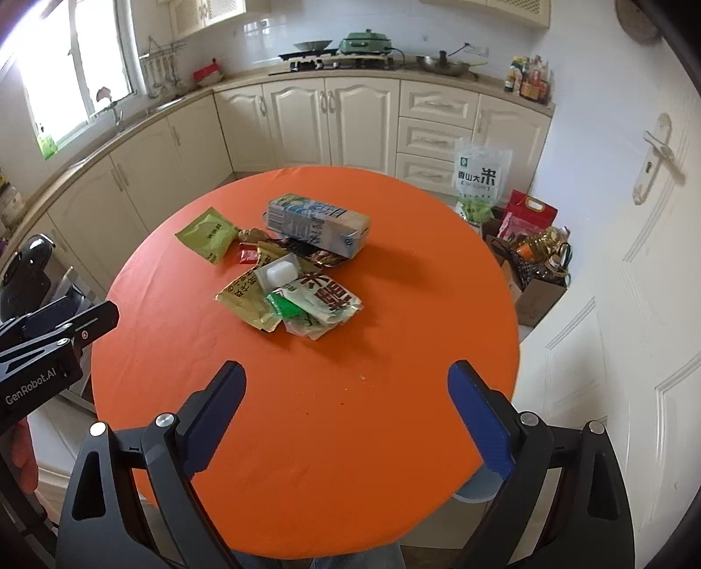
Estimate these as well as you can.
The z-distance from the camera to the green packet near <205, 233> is 32.3 centimetres.
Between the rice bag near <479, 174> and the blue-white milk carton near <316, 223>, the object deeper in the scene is the rice bag.
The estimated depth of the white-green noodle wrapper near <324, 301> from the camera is 25.2 centimetres.
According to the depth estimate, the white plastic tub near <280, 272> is 26.3 centimetres from the camera.
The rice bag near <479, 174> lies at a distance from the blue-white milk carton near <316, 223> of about 127.6 centimetres.
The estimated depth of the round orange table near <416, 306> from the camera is 26.5 centimetres.
